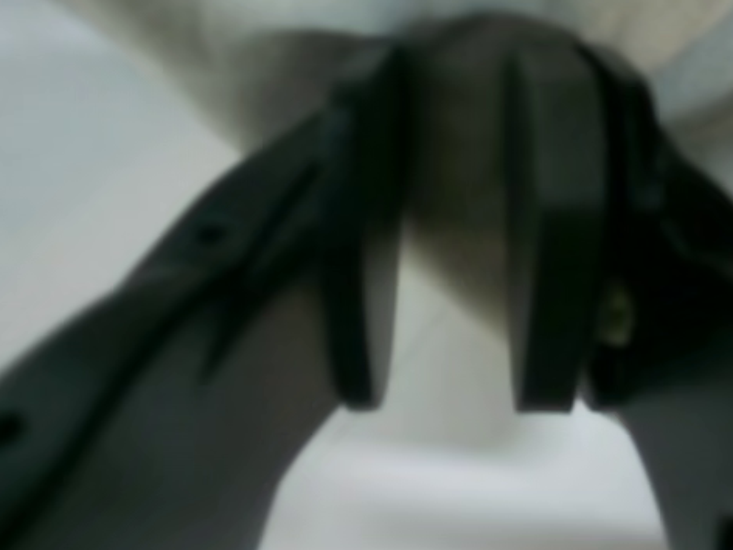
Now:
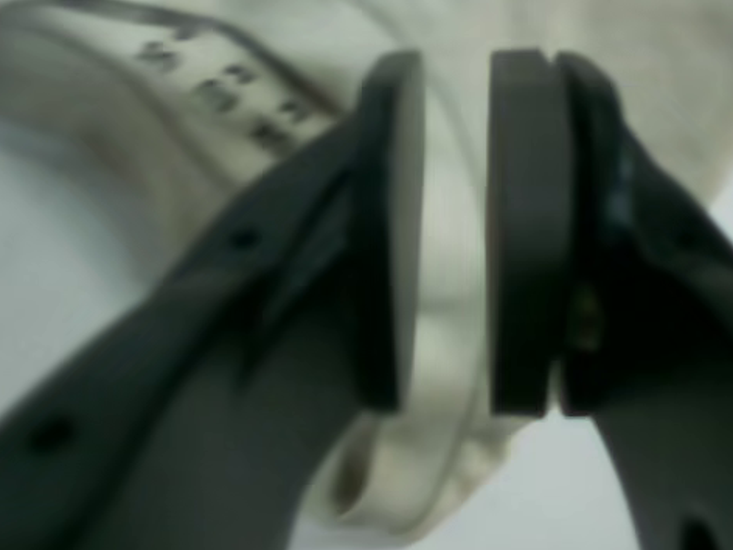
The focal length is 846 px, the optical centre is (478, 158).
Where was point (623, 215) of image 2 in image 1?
on the gripper
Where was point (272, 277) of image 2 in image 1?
on the gripper
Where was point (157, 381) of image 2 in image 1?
on the gripper
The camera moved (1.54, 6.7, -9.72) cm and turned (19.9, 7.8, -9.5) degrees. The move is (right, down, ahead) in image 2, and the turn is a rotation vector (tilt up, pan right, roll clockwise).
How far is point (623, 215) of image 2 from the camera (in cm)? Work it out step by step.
Match in image 1: it moves with the camera, so can't triangulate
Depth by eye ≈ 8.5 cm
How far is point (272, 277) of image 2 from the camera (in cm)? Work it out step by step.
Match in image 1: it moves with the camera, so can't triangulate
Depth by eye ≈ 7.9 cm
